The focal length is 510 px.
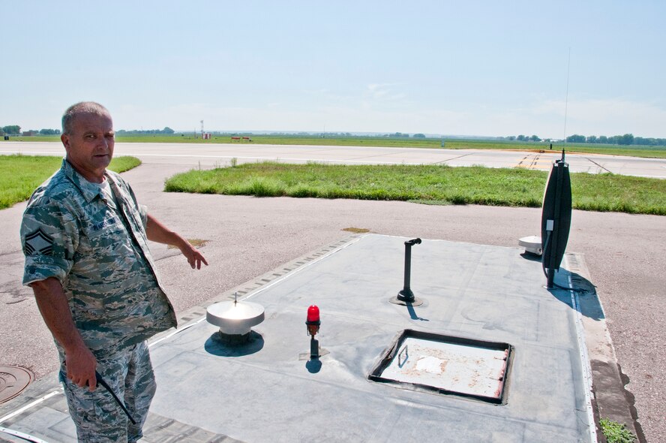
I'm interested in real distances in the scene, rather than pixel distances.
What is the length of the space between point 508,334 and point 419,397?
60.4 inches

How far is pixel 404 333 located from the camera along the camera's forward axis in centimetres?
468

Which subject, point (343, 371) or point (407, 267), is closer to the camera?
point (343, 371)

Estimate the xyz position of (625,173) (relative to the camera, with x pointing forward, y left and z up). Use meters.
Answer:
(27.58, -15.76, 2.61)

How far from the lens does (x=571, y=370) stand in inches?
160

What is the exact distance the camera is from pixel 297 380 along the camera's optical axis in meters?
3.82

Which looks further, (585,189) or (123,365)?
(585,189)

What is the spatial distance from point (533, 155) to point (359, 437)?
49.2 metres

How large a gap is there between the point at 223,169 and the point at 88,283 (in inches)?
814

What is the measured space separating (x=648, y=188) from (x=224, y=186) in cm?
1463

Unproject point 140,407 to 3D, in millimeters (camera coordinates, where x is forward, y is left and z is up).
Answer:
(2764, 1040, -1004)

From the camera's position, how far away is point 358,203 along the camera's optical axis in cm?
1352

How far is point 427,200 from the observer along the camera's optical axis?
13.9m

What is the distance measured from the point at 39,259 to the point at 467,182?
57.5 feet

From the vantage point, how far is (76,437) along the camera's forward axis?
10.2ft

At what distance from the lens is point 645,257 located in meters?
8.21

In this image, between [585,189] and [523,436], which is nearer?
[523,436]

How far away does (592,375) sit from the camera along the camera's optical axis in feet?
13.2

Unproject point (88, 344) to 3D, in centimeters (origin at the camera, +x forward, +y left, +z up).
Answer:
(239, 114, -57)

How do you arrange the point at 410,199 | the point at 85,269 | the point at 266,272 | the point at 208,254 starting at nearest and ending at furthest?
the point at 85,269
the point at 266,272
the point at 208,254
the point at 410,199

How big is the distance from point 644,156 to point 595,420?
5880cm

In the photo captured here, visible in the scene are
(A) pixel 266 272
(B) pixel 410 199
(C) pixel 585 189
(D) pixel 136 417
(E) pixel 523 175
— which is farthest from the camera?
(E) pixel 523 175

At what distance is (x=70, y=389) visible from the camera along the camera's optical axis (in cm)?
238
